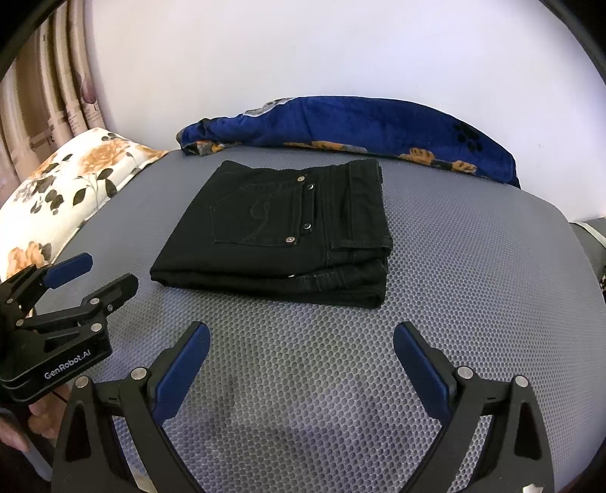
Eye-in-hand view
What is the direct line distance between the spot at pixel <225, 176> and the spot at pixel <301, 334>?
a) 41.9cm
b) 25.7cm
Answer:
b
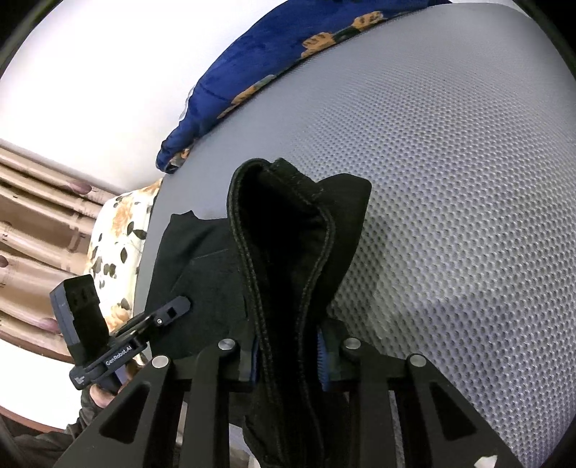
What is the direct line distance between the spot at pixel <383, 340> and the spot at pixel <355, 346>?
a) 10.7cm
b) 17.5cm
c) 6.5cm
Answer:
c
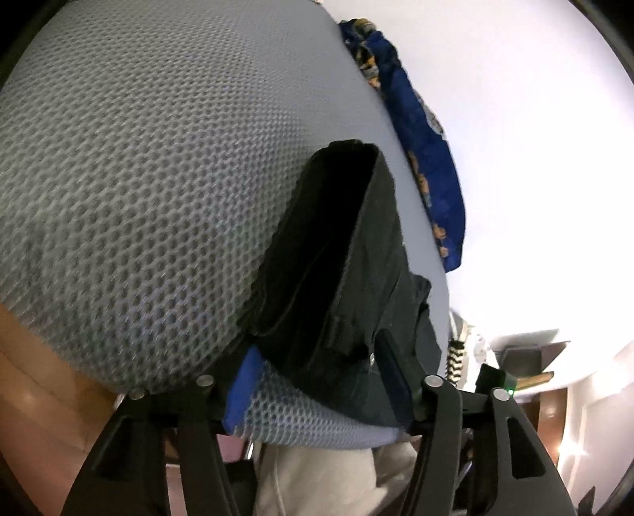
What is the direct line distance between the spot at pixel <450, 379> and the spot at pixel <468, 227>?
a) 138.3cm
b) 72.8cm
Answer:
b
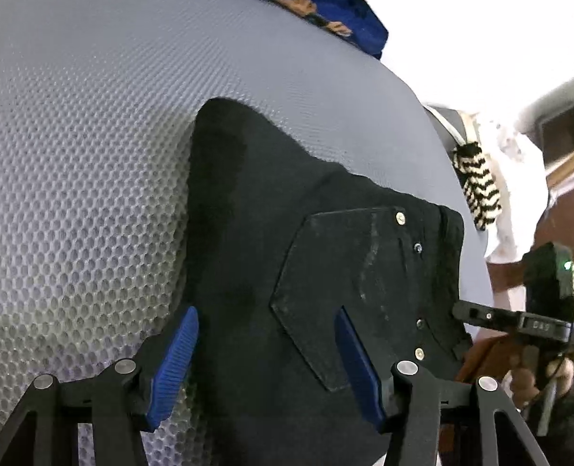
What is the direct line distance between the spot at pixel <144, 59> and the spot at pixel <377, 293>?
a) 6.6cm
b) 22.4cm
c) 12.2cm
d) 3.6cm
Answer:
b
